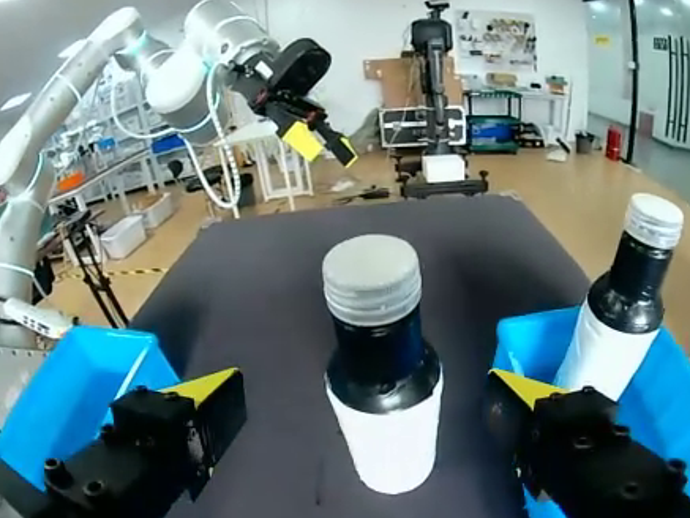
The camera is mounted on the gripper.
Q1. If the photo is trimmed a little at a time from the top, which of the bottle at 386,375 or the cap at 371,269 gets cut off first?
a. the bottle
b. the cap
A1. b.

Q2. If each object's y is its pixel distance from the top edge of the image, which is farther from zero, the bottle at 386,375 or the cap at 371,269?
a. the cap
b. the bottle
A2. b.

